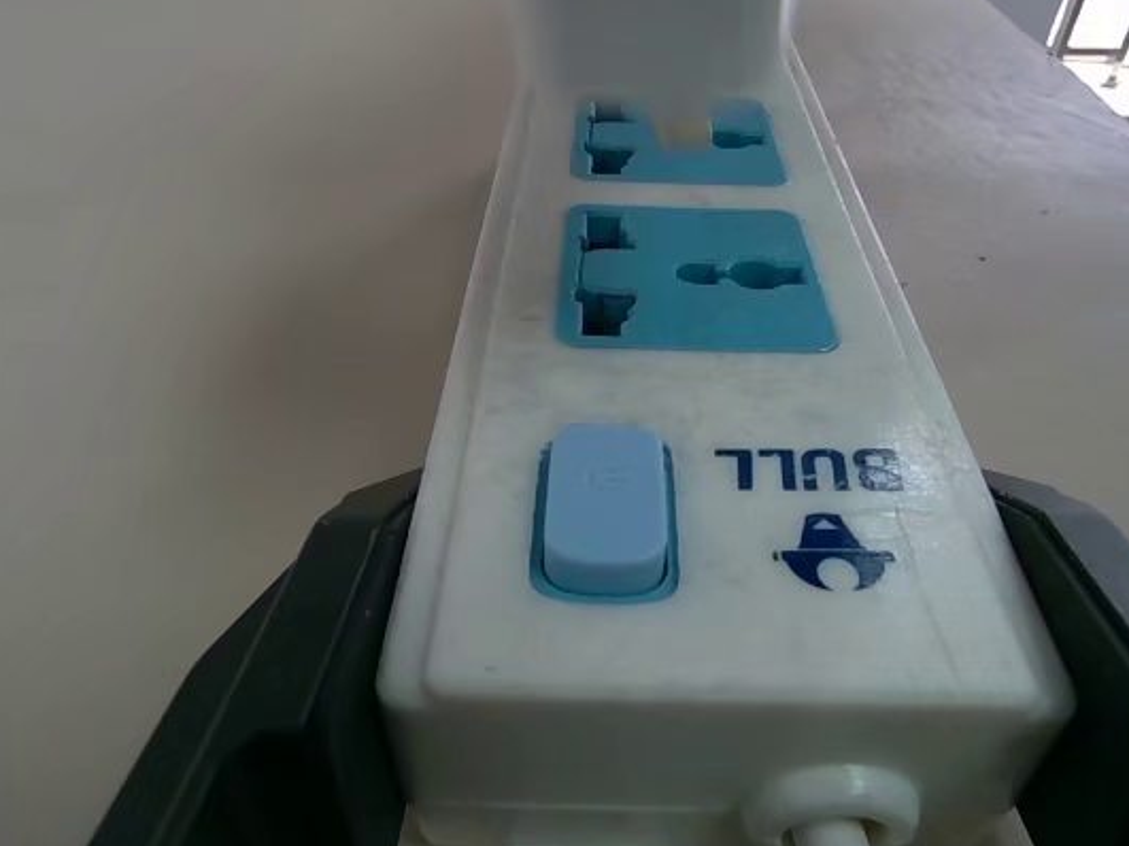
Q1. Tell me how wide the small blue end switch at (607,502) is.
A1. Approximately 1.1 cm.

Q2. How far does the camera sit from the small blue end switch at (607,502)?
A2. Approximately 7.5 cm.

